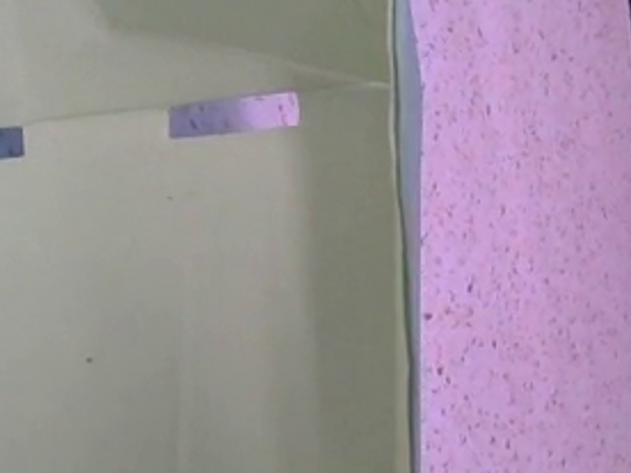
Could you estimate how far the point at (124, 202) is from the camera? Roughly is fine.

It's about 0.17 m away.

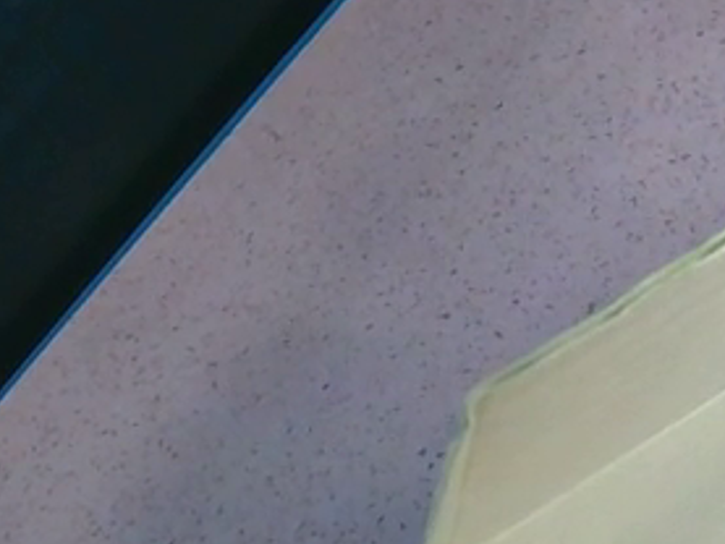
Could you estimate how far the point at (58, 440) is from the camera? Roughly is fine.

It's about 0.57 m away.

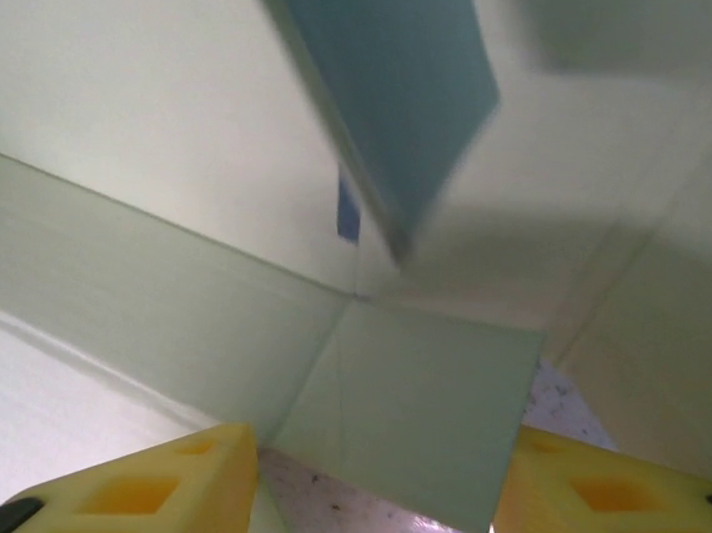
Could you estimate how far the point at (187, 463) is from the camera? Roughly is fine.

It's about 0.07 m away.

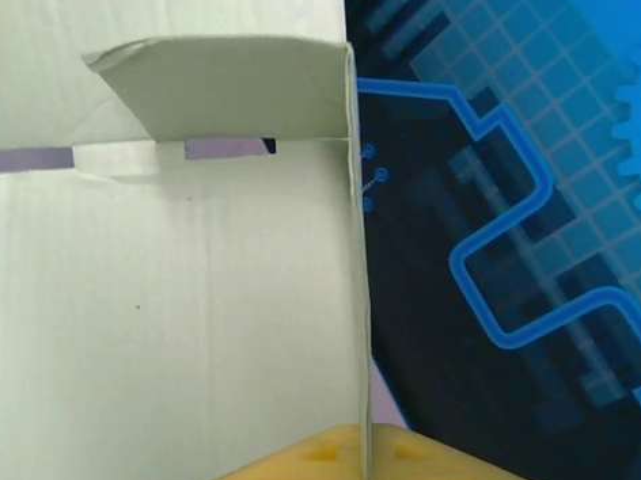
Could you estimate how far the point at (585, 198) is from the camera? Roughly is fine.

It's about 0.52 m away.

